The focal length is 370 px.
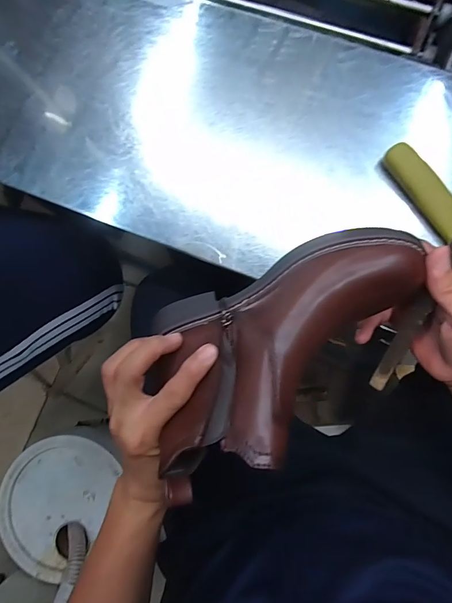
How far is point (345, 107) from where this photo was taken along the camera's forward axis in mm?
426

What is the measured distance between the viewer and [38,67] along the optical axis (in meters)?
0.468

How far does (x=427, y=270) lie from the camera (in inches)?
11.08

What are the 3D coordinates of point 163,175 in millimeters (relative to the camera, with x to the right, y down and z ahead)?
(-75, -151, 442)

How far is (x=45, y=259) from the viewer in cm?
54.9

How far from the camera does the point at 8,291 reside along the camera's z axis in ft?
1.537

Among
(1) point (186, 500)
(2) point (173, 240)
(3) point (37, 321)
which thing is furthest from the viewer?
(3) point (37, 321)

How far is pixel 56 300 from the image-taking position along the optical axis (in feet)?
1.799

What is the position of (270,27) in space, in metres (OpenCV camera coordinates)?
(0.053, -0.324, 0.437)

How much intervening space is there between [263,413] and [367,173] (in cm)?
31.0

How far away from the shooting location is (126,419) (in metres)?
0.291

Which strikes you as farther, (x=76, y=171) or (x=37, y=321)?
(x=37, y=321)

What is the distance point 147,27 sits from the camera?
46.0 centimetres

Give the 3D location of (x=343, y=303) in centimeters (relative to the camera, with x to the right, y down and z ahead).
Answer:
(9.1, 0.2, 28.7)

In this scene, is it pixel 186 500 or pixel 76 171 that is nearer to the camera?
pixel 186 500

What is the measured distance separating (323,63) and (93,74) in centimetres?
27.9

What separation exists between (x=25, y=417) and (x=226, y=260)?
1.039 m

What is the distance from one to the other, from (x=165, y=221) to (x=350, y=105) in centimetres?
25.2

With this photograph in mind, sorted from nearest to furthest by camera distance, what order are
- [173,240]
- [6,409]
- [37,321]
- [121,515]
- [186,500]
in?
[186,500] → [121,515] → [173,240] → [37,321] → [6,409]

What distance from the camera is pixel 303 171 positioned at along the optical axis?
430 mm

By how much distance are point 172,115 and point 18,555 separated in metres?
0.927

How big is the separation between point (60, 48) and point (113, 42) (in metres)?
0.071

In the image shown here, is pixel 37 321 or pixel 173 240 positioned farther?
pixel 37 321
